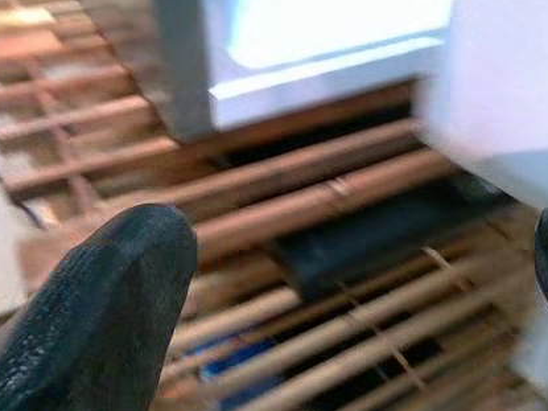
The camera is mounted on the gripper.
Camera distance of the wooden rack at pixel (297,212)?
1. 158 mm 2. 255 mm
2

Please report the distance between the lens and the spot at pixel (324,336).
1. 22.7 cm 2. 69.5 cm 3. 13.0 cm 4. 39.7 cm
4

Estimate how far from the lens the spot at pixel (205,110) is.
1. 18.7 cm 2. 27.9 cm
2

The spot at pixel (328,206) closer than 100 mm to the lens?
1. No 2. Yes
1

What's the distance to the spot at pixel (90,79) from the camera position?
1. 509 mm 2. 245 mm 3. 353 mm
3

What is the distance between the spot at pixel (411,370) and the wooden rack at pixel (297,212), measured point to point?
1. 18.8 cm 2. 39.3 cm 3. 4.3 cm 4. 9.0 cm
2

